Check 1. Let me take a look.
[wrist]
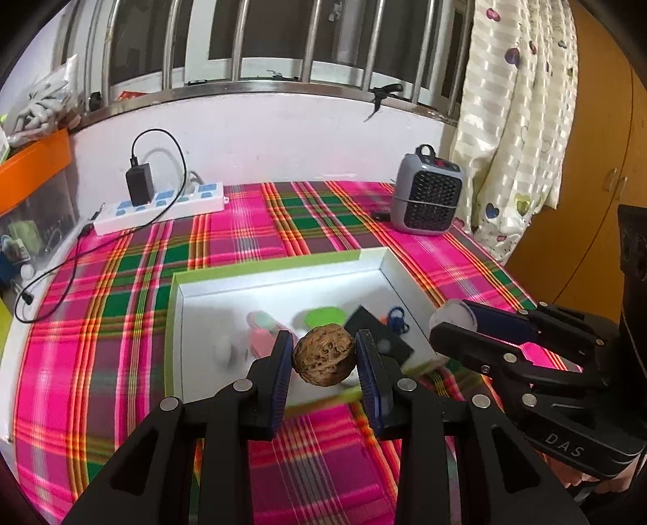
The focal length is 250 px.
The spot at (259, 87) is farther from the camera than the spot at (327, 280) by 8 cm.
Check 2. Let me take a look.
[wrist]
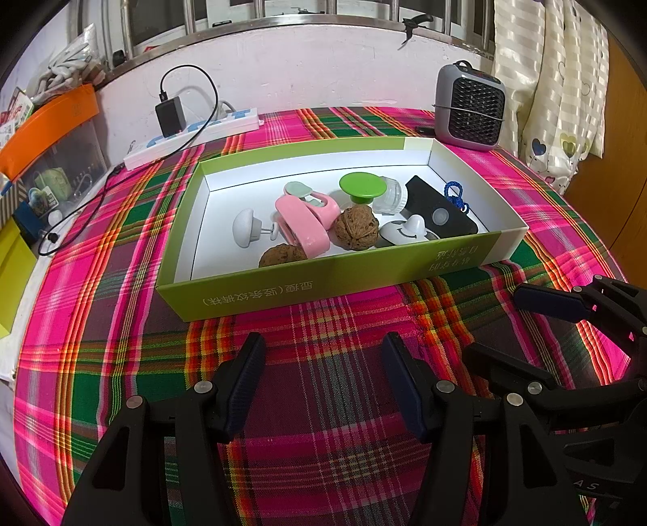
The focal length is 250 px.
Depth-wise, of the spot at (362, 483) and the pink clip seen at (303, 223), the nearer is the spot at (362, 483).
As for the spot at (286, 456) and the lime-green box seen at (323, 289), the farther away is the lime-green box seen at (323, 289).
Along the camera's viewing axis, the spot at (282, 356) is 12 cm out.
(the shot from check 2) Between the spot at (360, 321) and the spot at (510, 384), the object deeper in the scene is the spot at (360, 321).
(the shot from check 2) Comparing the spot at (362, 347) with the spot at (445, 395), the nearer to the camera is the spot at (445, 395).
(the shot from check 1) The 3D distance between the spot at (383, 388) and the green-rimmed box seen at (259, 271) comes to 20 cm.
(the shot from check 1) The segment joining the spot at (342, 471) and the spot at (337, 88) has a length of 60 cm.
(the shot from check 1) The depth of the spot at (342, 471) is 14 cm.
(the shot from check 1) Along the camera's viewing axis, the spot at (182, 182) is 43 cm out.
